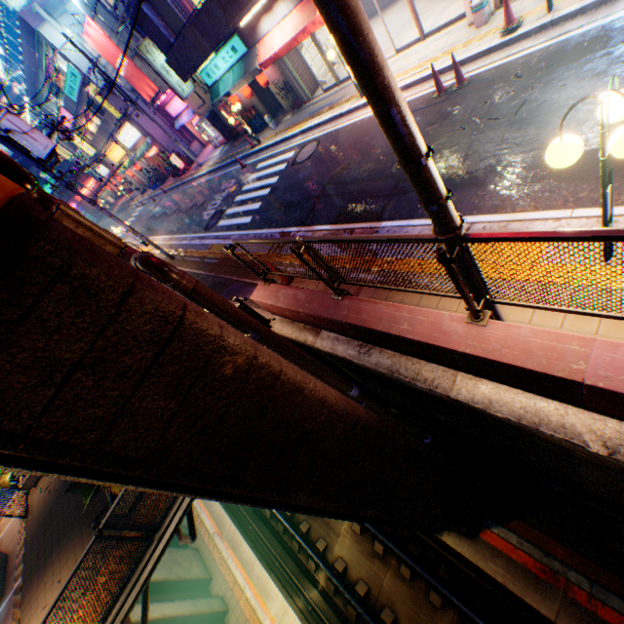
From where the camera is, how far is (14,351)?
6.05ft

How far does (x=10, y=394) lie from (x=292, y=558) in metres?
13.7

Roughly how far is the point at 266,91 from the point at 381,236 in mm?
19840

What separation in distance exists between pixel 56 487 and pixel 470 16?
19990mm

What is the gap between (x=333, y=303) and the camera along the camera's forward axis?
17.7 feet

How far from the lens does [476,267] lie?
3.15m

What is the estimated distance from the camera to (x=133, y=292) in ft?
7.23

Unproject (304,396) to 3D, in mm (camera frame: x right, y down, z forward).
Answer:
(-81, 929, 3436)

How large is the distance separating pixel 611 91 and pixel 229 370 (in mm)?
3885

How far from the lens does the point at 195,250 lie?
49.2ft

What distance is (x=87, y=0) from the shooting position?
18.1 meters

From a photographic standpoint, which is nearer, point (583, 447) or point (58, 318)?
point (58, 318)

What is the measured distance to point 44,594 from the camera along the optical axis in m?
7.85

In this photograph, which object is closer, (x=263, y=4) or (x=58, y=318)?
(x=58, y=318)

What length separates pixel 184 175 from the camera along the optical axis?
27.9 m

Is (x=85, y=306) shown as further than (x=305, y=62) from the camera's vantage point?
No

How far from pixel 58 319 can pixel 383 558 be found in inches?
481

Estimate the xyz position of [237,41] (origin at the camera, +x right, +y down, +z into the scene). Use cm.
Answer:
(-334, -1210, 1395)

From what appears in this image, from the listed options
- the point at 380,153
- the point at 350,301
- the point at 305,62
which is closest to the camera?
the point at 350,301

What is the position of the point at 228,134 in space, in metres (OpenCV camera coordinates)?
(-5.93, -12.65, 22.19)

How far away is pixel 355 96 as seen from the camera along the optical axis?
12.3 m

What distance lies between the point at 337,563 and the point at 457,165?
12914mm

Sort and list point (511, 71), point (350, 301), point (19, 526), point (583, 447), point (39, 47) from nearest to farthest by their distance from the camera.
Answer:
point (583, 447) → point (350, 301) → point (511, 71) → point (19, 526) → point (39, 47)
